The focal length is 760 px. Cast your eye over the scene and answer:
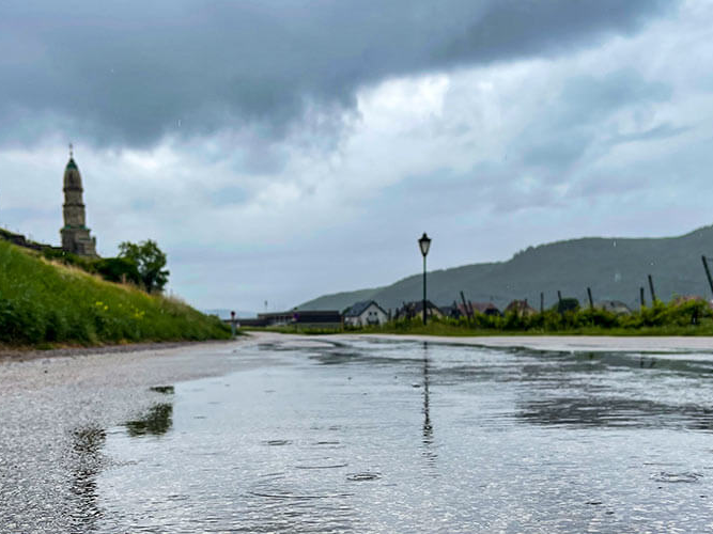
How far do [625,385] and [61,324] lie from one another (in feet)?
37.4

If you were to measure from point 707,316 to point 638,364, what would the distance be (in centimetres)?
1713

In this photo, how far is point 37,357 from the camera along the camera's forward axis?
10858 mm

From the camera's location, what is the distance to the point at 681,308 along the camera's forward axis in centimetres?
2299

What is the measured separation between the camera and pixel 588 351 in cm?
1126

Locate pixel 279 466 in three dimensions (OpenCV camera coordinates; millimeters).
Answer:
(-250, 650, 2491)

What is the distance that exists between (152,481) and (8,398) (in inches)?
120

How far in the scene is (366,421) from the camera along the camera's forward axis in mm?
3619

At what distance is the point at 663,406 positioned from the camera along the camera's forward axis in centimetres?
403

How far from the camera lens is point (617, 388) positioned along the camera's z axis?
5201 millimetres

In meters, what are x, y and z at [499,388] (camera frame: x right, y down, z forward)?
(1.02, 0.86, 5.38)

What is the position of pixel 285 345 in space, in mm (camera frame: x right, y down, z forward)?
(-1913, 2138, 20769)

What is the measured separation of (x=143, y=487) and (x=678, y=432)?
213cm

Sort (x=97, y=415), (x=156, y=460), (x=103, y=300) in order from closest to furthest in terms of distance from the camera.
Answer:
(x=156, y=460) → (x=97, y=415) → (x=103, y=300)

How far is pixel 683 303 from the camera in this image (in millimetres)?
23192

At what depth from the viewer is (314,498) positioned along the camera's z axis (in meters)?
2.02

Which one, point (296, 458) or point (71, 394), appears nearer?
point (296, 458)

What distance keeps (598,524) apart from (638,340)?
16.9 metres

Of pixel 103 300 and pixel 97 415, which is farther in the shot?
pixel 103 300

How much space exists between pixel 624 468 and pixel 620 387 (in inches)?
123

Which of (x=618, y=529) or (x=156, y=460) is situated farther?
(x=156, y=460)

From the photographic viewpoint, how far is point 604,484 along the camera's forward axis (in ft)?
6.89

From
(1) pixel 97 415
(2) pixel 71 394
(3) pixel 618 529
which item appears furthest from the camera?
(2) pixel 71 394
